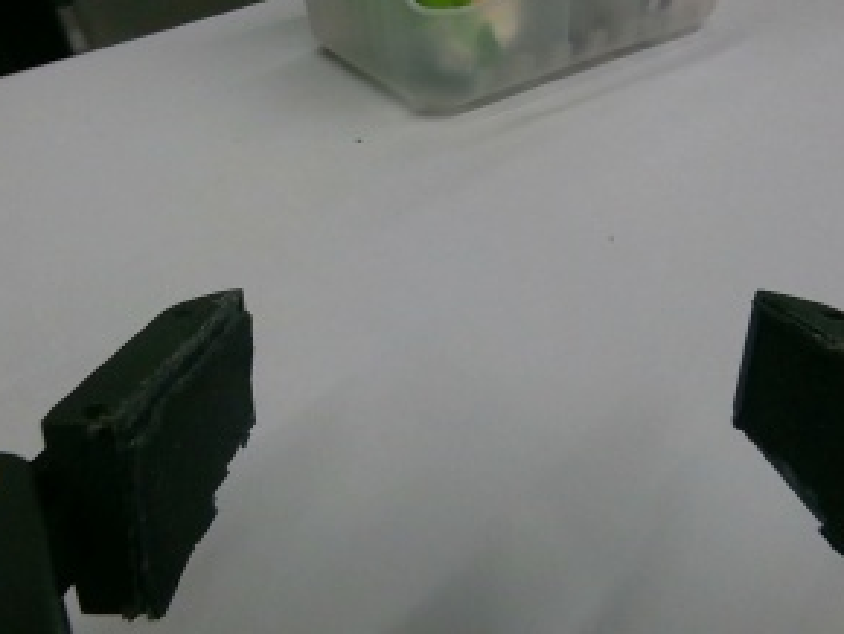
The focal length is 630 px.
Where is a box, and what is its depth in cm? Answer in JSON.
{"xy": [551, 15], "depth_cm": 29.5}
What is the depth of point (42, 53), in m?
1.453
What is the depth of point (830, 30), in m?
0.377
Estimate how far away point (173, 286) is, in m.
0.219
